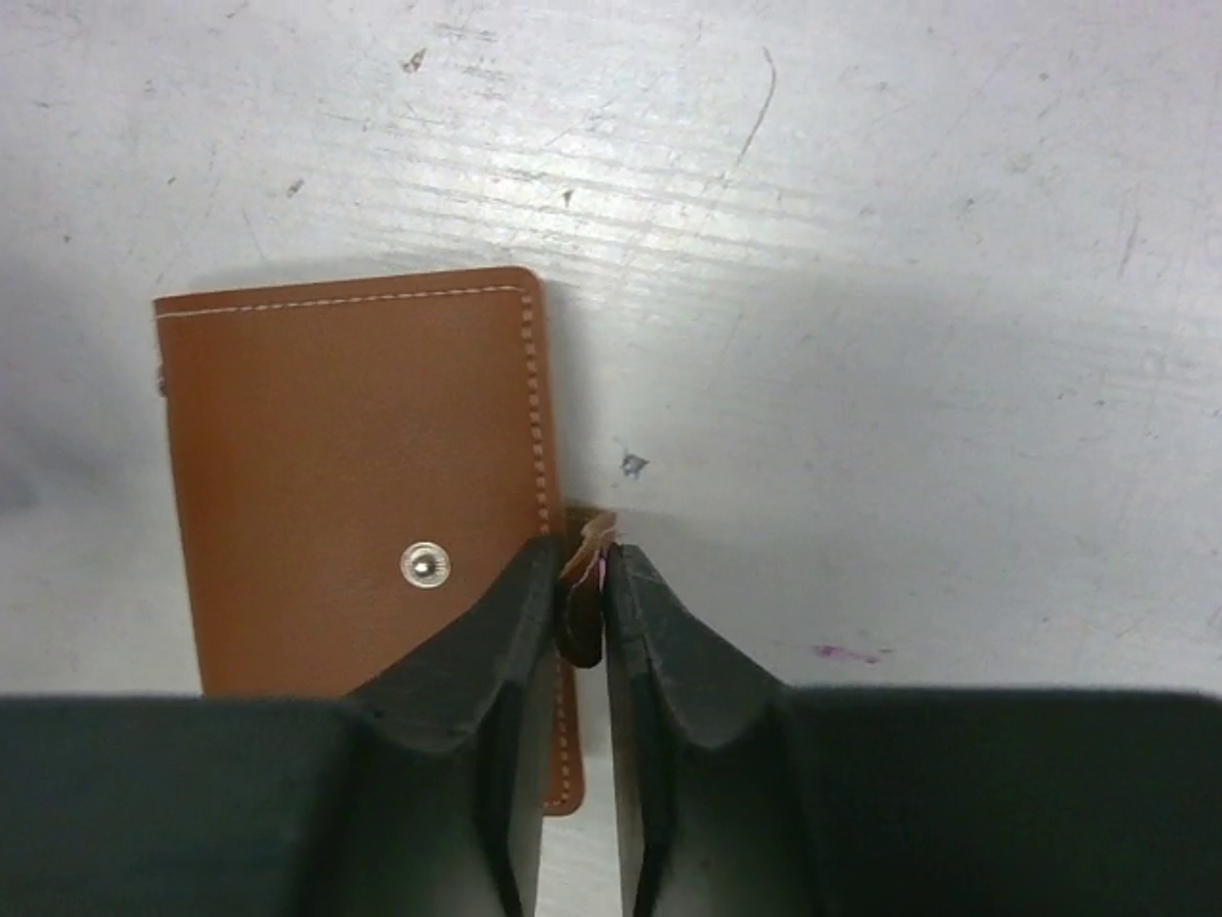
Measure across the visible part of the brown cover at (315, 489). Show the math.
True size ≈ 7.5 cm
Endpoints: (175, 503), (554, 467)
Size in the image = √((554 - 175)² + (503 - 467)²) = 381 px
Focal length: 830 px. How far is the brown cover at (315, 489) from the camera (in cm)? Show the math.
Depth = focal length · true size / size in the image = 830 · 7.5 / 381 = 16.3 cm
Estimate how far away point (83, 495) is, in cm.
18.2
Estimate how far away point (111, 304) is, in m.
0.173
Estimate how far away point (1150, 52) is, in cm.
13.8
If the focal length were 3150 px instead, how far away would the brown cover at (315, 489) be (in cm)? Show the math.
Depth = focal length · true size / size in the image = 3150 · 7.5 / 381 = 62.0 cm
